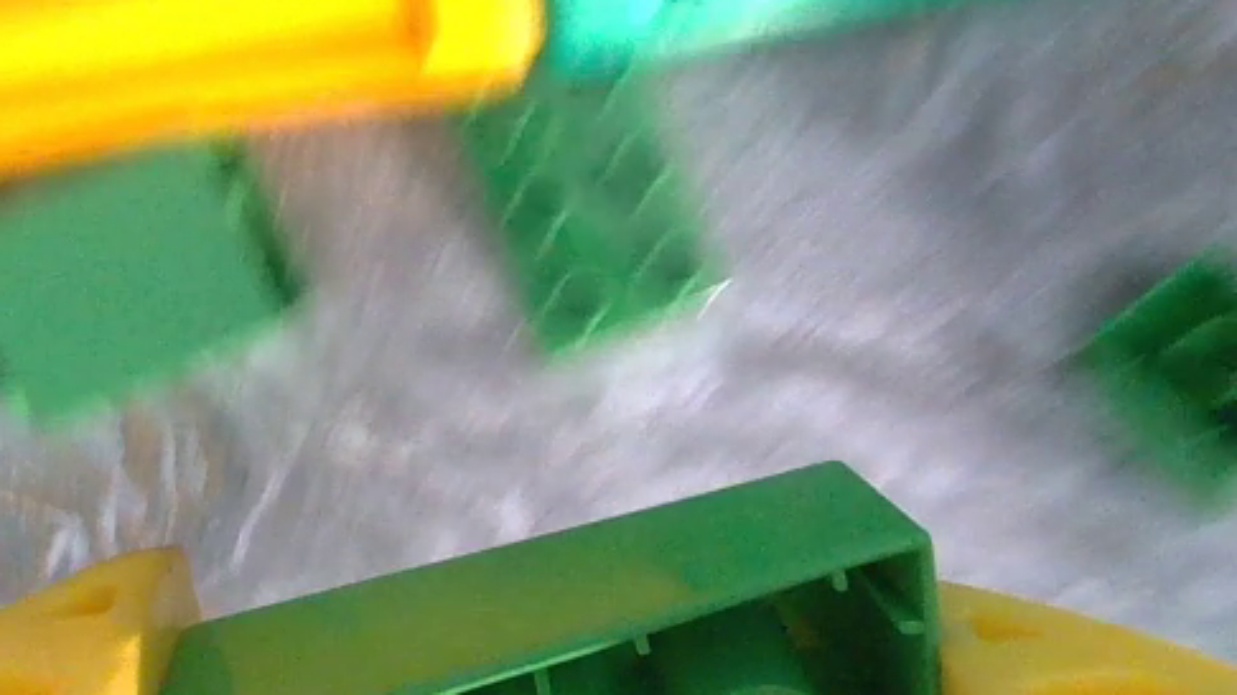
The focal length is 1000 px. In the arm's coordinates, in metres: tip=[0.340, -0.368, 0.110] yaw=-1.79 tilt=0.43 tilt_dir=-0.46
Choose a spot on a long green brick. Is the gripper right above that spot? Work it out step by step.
Long green brick: pixel (551, 652)
Spot straight below the gripper: (550, 634)
Gap right in the image: about -0.002 m
Gap up in the image: about 0.010 m
Image right, in the arm's axes = (cos(yaw), sin(yaw)) = (cos(-1.79), sin(-1.79)) = (-0.217, -0.976)
Image up, in the arm's axes = (-sin(yaw), cos(yaw)) = (0.976, -0.217)
Move = gap right * image right + gap up * image up = -0.002 * (-0.217, -0.976) + 0.010 * (0.976, -0.217) = (0.010, 0.000) m
New position = tip + move = (0.340, -0.368) + (0.010, 0.000) = (0.350, -0.368) m
Length of the move = sqrt(0.010^2 + 0.000^2) = 0.010 m
Lined up (within 0.02 m)? 0.010 < 0.02, so yes
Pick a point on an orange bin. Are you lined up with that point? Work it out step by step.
Orange bin: pixel (222, 29)
Spot straight below the gripper: (550, 634)
Gap right in the image: about -0.038 m
Gap up in the image: about 0.064 m
Image right, in the arm's axes = (cos(yaw), sin(yaw)) = (cos(-1.79), sin(-1.79)) = (-0.217, -0.976)
Image up, in the arm's axes = (-sin(yaw), cos(yaw)) = (0.976, -0.217)
Move = gap right * image right + gap up * image up = -0.038 * (-0.217, -0.976) + 0.064 * (0.976, -0.217) = (0.071, 0.023) m
New position = tip + move = (0.340, -0.368) + (0.071, 0.023) = (0.411, -0.345) m
Length of the move = sqrt(0.071^2 + 0.023^2) = 0.075 m
Lined up (within 0.02 m)? 0.075 >= 0.02, so no
